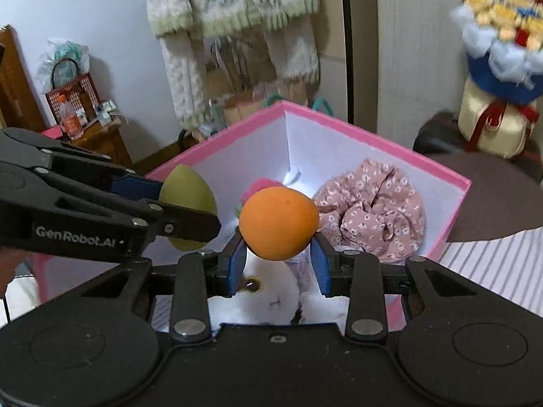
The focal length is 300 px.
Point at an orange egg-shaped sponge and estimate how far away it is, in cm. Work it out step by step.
Pixel: (278, 218)
Edges: (256, 255), (297, 191)
Apparent size = √((297 - 256)² + (255 - 191)²) = 76 px
Real size ≈ 3.5 cm
Distance = focal length × real size / apparent size = 300 × 3.5 / 76 = 13.8 cm
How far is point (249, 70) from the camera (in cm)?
140.8
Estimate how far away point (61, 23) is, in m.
0.93
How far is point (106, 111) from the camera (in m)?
1.04
